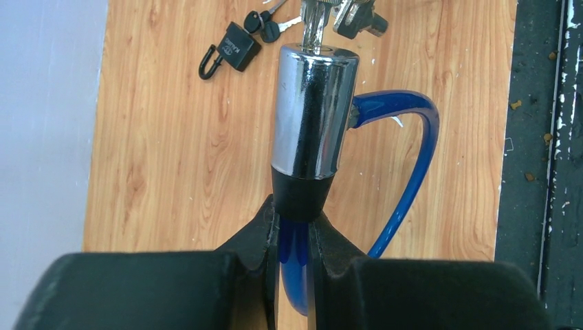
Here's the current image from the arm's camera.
**Determine the physical width of the chrome cylinder. Measure in cm.**
2.2

**Which is nearest the camera out of the chrome cylinder and the key near [272, 31]?**
chrome cylinder

**Give me the depth of the black padlock near [239, 47]. Measure in cm.**
41.4

**How long is the chrome cylinder at its longest point in cm?**
4.0

